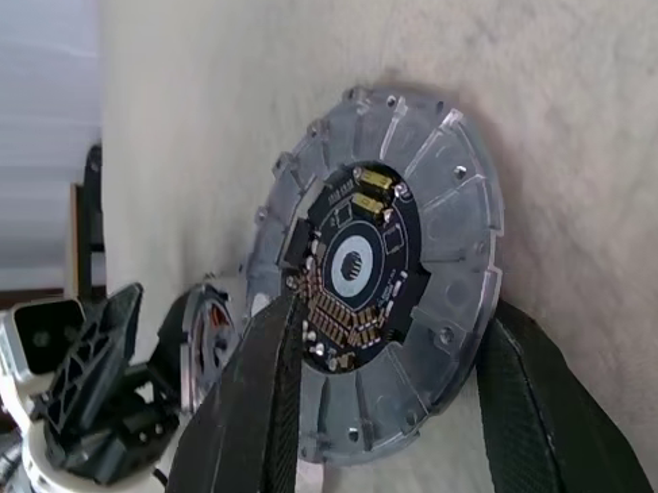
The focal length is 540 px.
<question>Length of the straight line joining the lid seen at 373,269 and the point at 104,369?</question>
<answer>5.8 inches.</answer>
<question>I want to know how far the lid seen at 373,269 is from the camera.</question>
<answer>4.9 inches.</answer>
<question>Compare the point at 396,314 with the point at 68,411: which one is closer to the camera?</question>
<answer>The point at 396,314.</answer>
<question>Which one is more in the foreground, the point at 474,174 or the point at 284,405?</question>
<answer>The point at 284,405.</answer>
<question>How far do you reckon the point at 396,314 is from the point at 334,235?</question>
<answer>1.3 inches.</answer>
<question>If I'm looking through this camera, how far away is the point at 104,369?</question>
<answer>8.7 inches.</answer>
